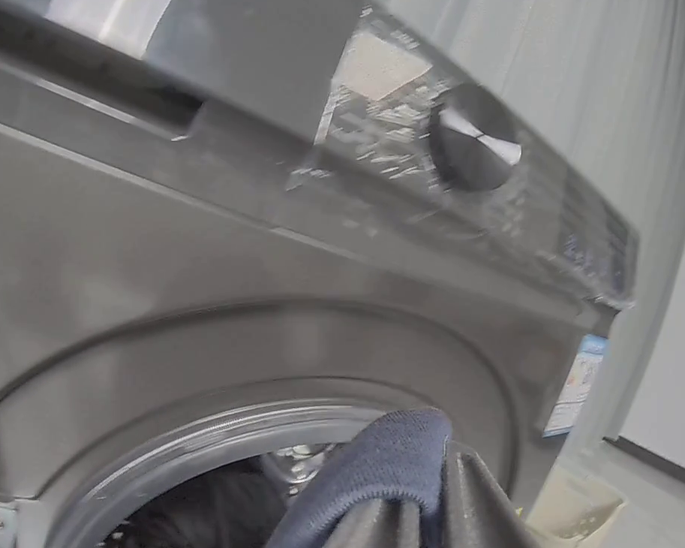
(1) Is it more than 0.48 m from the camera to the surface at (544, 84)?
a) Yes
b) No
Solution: a
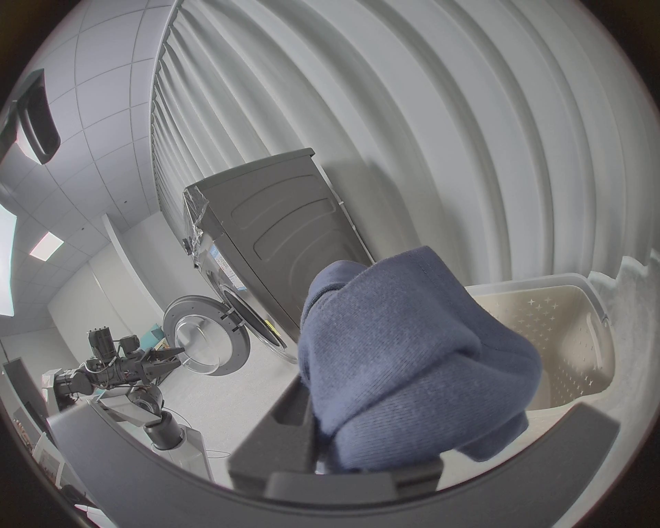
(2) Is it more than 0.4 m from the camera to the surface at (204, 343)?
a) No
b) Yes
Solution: b
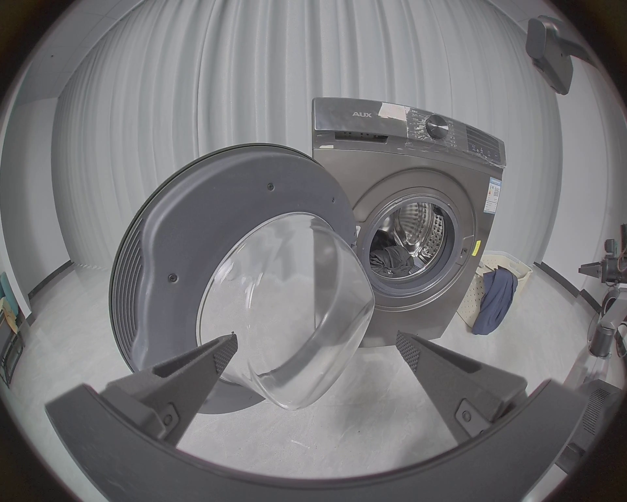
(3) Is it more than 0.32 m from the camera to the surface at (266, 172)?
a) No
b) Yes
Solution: a
